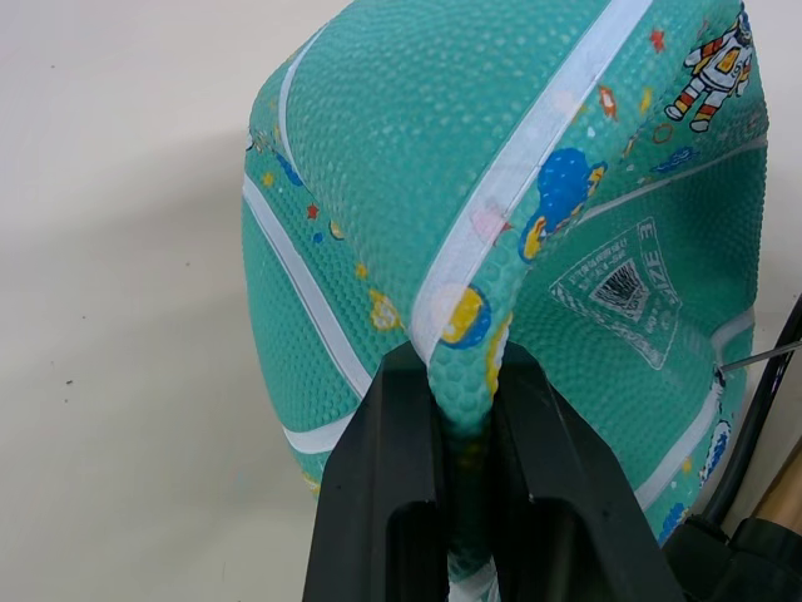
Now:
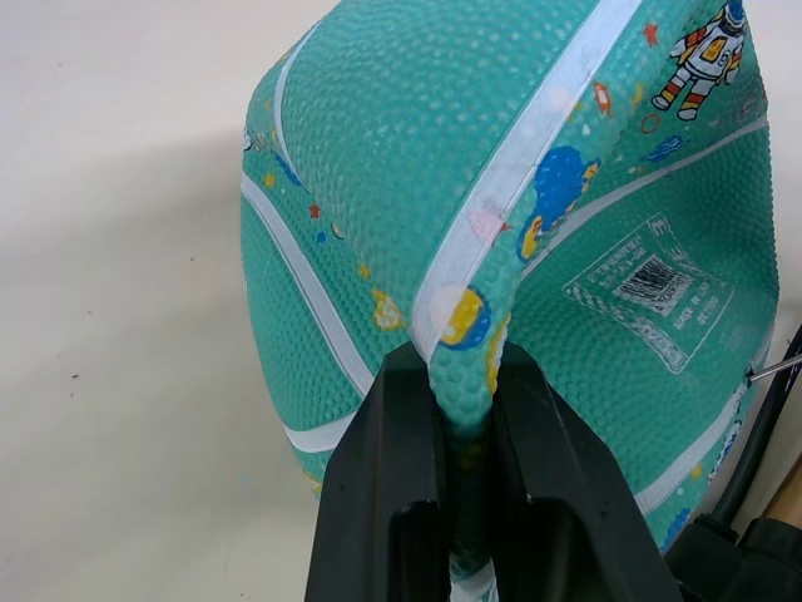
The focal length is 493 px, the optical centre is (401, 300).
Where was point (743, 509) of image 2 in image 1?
[733, 510]
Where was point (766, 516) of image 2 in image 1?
[755, 516]
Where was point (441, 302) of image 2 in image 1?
moved
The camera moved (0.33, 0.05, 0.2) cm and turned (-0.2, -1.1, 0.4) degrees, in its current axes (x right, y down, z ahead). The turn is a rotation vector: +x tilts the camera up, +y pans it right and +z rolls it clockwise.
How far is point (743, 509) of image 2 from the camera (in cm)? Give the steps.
In image 1: (733, 510)
Lens distortion: small
Corrected for the turn = (733, 510) rotated by (0.2, 1.1, -0.4) degrees = (748, 508)
Disparity in x = 748 - 743 = 5 px, too small to triangulate
Depth ≈ 21.0 cm
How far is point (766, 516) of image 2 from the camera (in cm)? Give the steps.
In image 1: (755, 516)
Lens distortion: small
Corrected for the turn = (755, 516) rotated by (0.2, 1.1, -0.4) degrees = (771, 514)
Disparity in x = 771 - 766 = 5 px, too small to triangulate
Depth ≈ 19.8 cm
